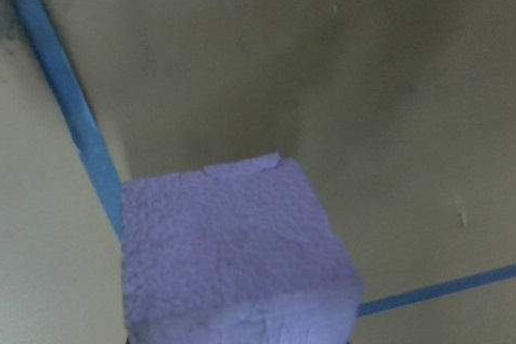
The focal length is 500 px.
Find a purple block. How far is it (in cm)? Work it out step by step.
Location: (245, 285)
Edges: (125, 295), (362, 290)
Size in pixels = √((362 − 125)² + (295 − 290)²) = 237 px
Physical size ≈ 5.6 cm
Depth = focal length × physical size ÷ size in pixels = 500 × 5.6 ÷ 237 = 11.8 cm
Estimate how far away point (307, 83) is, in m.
0.17
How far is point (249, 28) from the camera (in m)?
0.15
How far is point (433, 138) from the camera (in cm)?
18.9
